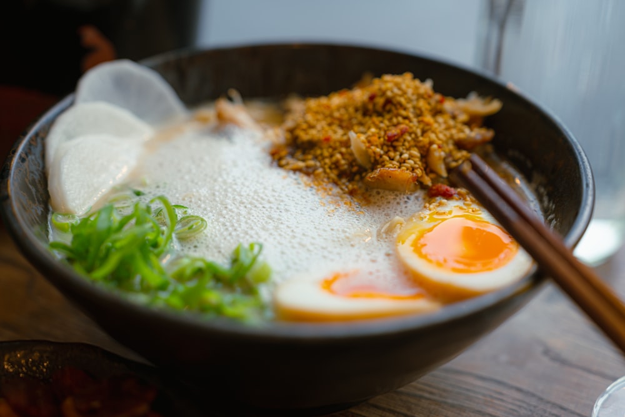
How far is the white radish slice @ (132, 90) located from the green onion garnish @ (155, 259) (cm)? Roughly is fine. 12
Depth check: is the green onion garnish @ (155, 259) in front of the white radish slice @ (132, 90) from the camera's point of view? (yes/no) Yes
how far away is the soft-boiled egg half @ (347, 297) from the camera in this shot
Answer in cm. Roughly is fine. 27
What's the distance to the orange egg yolk @ (367, 288) from the camera position (cm)? Roughly is fine. 28
Verify: the spot at (464, 285) has smaller depth from the camera than the spot at (320, 169). (yes/no) Yes
